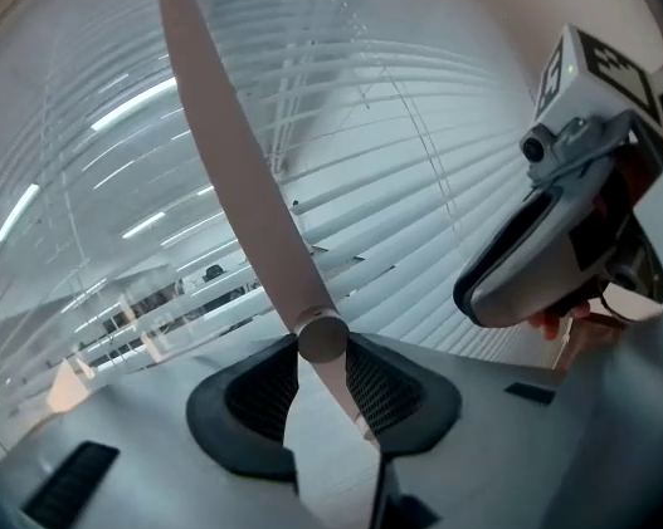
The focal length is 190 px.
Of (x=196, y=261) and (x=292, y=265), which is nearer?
(x=292, y=265)

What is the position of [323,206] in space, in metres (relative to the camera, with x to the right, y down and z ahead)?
(-0.008, -0.063, 0.198)

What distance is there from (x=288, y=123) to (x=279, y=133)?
0.055 feet

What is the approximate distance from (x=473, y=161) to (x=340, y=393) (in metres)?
0.403

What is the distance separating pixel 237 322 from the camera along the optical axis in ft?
0.568

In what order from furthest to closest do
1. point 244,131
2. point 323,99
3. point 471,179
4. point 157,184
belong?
point 471,179
point 323,99
point 157,184
point 244,131

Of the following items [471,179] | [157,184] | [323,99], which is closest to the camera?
[157,184]

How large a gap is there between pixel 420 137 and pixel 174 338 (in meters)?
0.401

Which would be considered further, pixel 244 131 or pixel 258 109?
pixel 258 109

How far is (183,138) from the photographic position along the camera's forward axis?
129 millimetres

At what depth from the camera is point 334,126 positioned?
189mm

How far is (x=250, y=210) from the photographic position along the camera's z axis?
0.101 metres

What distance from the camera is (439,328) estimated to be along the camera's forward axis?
277 millimetres

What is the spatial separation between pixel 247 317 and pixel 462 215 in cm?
33.7

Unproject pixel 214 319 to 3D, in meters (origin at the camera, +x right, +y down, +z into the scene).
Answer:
(-0.113, 0.057, 0.166)

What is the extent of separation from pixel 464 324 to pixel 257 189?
0.381 m

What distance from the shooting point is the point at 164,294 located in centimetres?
14.8

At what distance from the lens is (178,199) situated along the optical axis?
140 mm

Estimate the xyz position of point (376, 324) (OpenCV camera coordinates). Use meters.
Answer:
(0.056, 0.076, 0.232)

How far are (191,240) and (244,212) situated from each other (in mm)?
98

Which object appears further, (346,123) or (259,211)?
(346,123)

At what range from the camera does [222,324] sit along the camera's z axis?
16.8 cm

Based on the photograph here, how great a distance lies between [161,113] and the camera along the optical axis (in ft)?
0.376
